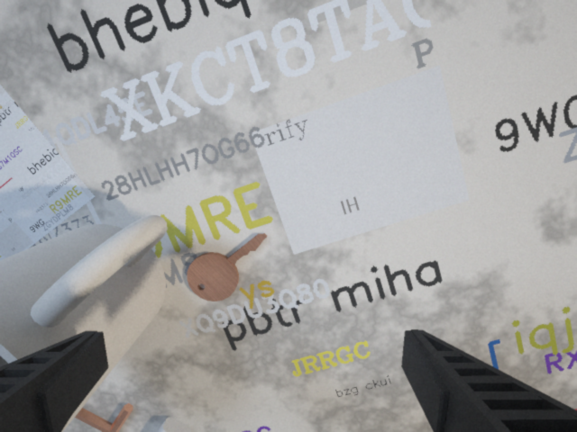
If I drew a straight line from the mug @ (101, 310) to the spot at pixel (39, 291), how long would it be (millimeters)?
22 millimeters
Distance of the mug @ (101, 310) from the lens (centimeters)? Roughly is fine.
13 centimeters
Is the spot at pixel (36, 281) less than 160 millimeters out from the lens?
yes
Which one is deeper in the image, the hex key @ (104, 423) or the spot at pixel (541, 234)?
the hex key @ (104, 423)
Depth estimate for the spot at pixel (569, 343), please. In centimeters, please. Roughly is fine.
18 centimeters
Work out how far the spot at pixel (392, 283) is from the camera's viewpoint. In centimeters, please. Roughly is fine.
18 centimeters
